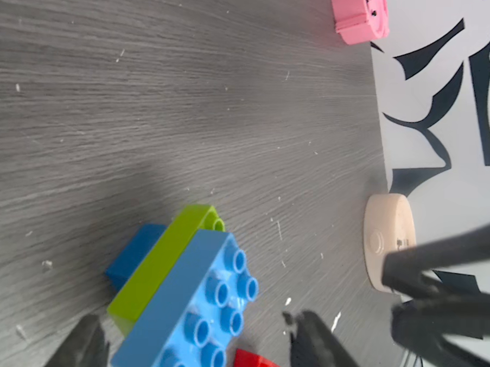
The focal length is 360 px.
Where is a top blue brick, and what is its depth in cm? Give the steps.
Position in the image: (170, 359)
Endpoints: (151, 299), (225, 348)
Size in pixels = sqrt((225 - 151)**2 + (348 - 299)**2) = 89 px
Real size ~ 3.0 cm
Distance = focal length * real size / size in pixels = 360 * 3.0 / 89 = 12.1 cm
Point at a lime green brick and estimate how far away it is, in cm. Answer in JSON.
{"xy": [199, 217], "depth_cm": 16.4}
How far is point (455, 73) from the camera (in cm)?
58.8
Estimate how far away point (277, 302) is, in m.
0.29
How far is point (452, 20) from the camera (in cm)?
58.9
